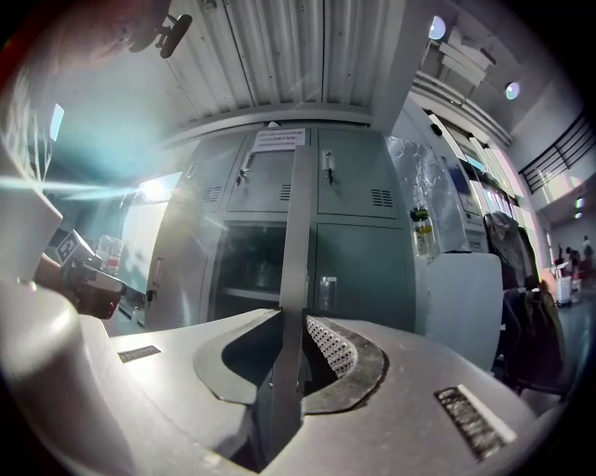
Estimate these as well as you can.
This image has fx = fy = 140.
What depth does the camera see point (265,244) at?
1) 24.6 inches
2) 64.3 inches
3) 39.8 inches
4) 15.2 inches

4

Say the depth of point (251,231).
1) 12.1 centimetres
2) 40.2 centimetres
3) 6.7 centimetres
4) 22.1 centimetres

2

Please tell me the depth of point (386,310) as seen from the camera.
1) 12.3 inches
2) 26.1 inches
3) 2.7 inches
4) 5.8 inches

1

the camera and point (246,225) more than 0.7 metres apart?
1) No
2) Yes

1

